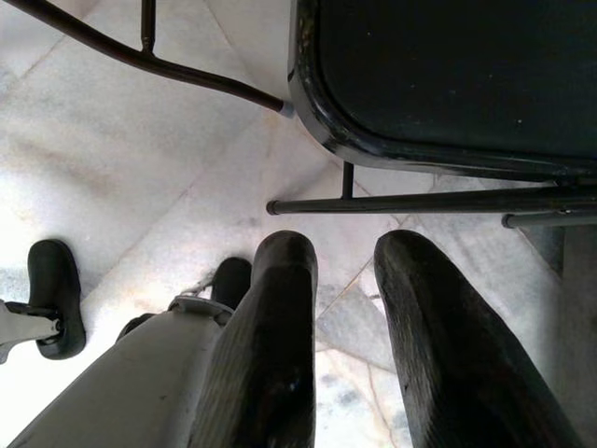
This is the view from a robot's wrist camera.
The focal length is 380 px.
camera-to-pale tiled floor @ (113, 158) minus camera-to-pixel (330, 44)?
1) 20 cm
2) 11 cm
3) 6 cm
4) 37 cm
4
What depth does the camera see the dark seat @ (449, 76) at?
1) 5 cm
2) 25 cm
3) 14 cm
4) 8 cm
2
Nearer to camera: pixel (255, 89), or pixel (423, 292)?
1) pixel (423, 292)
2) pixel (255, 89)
1
